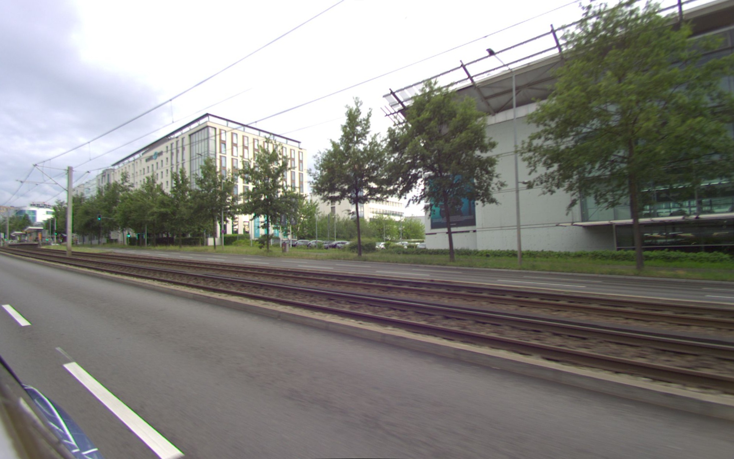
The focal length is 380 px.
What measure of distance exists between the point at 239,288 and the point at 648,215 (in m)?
30.8

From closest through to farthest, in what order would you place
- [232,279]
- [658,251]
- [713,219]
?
[232,279]
[658,251]
[713,219]

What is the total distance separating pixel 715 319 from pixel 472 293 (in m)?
4.33

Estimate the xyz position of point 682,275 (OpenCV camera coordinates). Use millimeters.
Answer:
(13605, 1963, 16157)

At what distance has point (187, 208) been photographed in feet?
154

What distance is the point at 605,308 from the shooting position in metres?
8.30

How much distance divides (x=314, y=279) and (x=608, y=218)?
1154 inches

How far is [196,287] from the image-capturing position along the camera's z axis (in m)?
11.1

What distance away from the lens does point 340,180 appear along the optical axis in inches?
1094

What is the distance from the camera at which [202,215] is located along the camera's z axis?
4618 cm

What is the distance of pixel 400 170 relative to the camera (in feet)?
80.5

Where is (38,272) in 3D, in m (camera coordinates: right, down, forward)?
(-14.08, 1.89, 16.65)

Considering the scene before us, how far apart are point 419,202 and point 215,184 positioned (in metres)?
30.3

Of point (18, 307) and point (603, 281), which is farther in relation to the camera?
point (603, 281)

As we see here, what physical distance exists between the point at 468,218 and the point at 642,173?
25020 mm

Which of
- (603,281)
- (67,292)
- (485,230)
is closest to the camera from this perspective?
(67,292)

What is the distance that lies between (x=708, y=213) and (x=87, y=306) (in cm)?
3537

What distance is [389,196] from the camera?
86.2 ft

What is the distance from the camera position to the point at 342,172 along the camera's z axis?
1094 inches

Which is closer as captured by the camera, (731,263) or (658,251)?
(731,263)

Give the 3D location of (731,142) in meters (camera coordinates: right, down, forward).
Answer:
(15.44, -3.47, 15.88)

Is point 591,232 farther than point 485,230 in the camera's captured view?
No

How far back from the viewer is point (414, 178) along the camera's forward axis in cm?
2558
